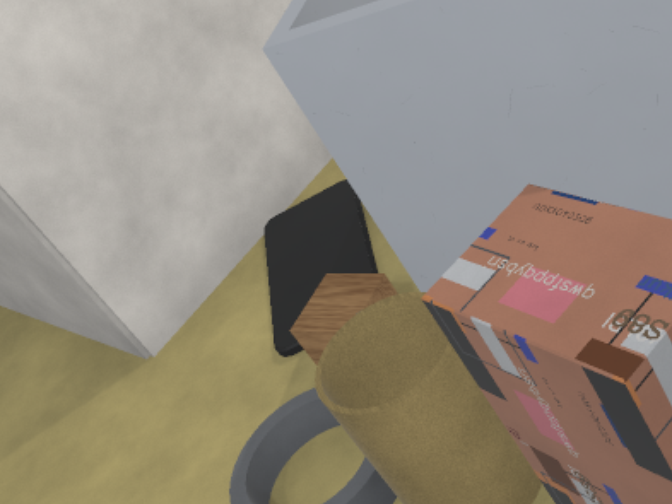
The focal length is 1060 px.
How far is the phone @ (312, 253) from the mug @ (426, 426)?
approximately 29.9 centimetres
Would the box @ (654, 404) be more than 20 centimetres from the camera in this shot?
yes
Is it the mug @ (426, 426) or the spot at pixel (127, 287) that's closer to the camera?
the mug @ (426, 426)
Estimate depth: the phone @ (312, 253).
approximately 73.3 centimetres
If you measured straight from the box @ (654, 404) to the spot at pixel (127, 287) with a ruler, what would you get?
approximately 48.7 centimetres
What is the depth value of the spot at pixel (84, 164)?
approximately 70.3 centimetres
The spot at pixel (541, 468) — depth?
approximately 42.1 centimetres
